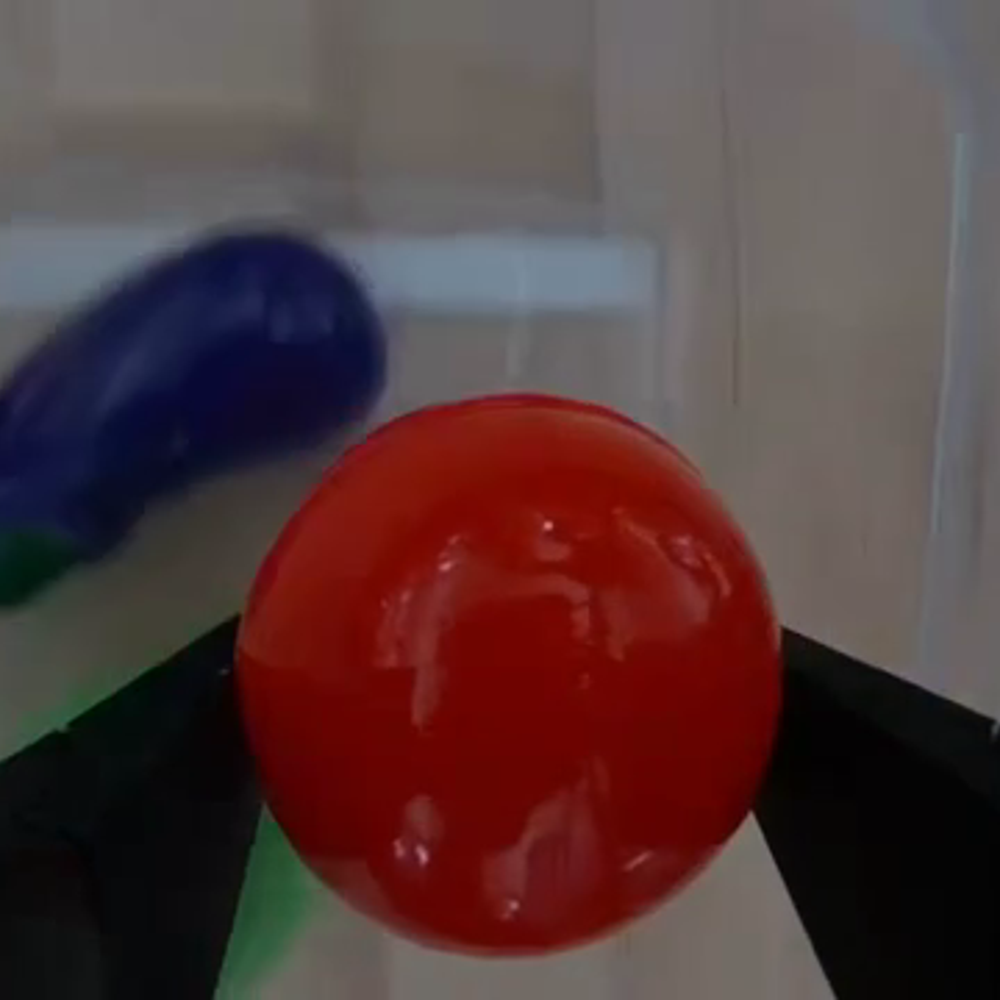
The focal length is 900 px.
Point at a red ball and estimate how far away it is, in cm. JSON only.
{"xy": [512, 637], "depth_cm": 7.5}
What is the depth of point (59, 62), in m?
0.134
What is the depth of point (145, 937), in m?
0.068
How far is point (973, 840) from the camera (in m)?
0.065
